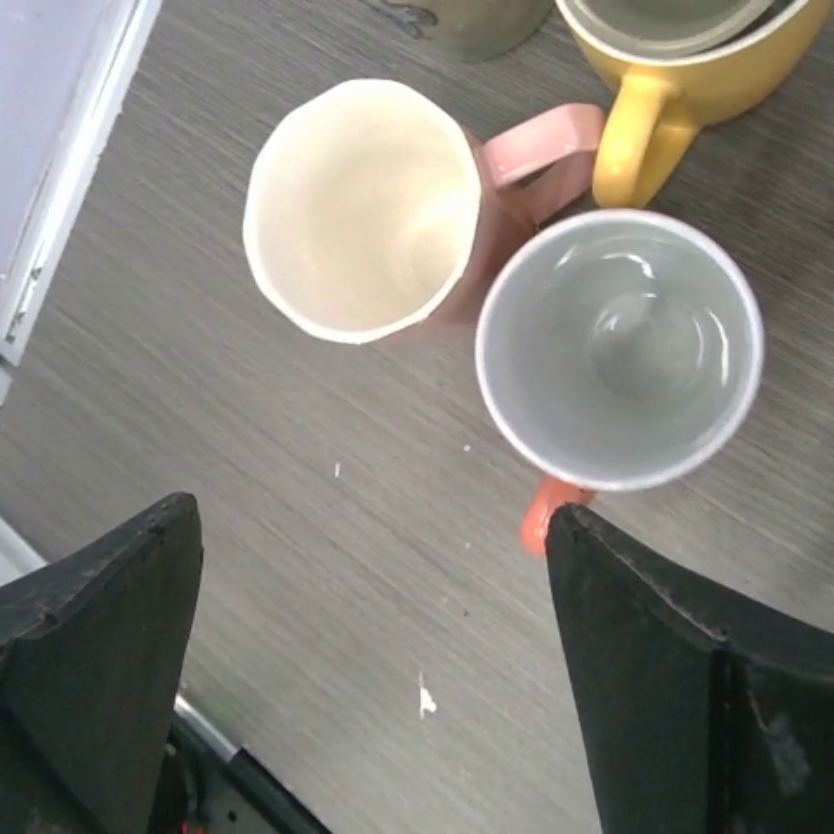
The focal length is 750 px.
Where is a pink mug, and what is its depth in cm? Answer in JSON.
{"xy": [393, 212], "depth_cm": 31.4}
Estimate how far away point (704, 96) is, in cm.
22.3
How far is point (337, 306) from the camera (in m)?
0.257
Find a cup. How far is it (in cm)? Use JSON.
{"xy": [619, 351], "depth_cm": 30.1}
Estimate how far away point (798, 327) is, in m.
0.286
